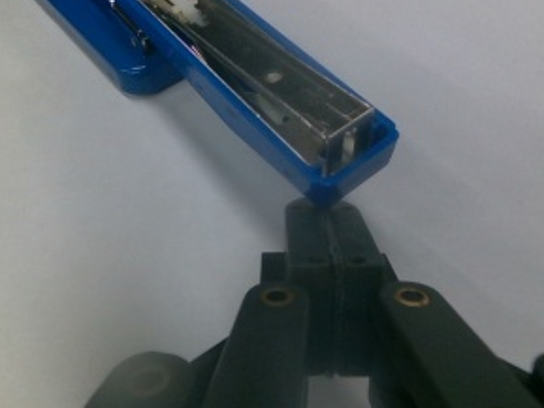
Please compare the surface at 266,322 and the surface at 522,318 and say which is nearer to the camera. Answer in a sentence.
Checking the surface at 266,322 against the surface at 522,318, the one with less depth is the surface at 266,322.

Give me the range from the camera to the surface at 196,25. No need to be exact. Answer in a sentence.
The surface at 196,25 appears at a camera distance of 115 mm.

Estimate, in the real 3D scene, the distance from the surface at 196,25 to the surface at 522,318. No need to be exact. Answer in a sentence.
The surface at 196,25 and the surface at 522,318 are 119 mm apart.

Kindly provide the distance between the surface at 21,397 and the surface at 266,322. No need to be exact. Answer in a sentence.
The vector from the surface at 21,397 to the surface at 266,322 has a length of 78 mm.

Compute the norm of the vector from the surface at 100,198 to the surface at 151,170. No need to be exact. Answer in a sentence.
In the real scene, the surface at 100,198 and the surface at 151,170 are separated by 18 mm, point to point.

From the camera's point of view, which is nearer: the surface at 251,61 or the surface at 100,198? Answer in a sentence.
The surface at 251,61 and the surface at 100,198 differ in depth, and the closer of them is the surface at 251,61.

